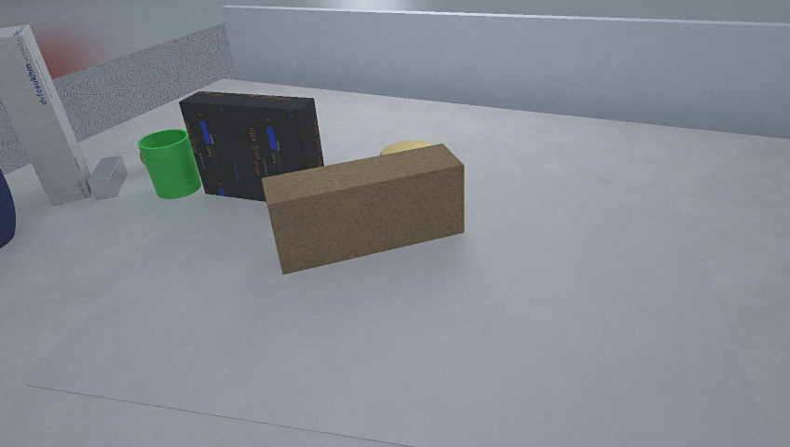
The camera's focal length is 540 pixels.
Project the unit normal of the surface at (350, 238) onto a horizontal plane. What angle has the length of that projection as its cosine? Approximately 0°
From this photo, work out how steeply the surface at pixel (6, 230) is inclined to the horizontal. Approximately 70°
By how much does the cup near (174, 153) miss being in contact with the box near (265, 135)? Approximately 2 cm
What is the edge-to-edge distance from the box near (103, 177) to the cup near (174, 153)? Approximately 5 cm
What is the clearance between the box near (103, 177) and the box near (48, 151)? Approximately 1 cm
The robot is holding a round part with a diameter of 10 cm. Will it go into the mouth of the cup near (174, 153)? No
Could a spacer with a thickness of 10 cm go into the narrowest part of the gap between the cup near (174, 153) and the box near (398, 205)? Yes
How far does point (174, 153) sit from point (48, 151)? Approximately 17 cm
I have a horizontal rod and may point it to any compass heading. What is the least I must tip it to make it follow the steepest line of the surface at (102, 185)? Approximately 90°
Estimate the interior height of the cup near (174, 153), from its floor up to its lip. Approximately 7 cm
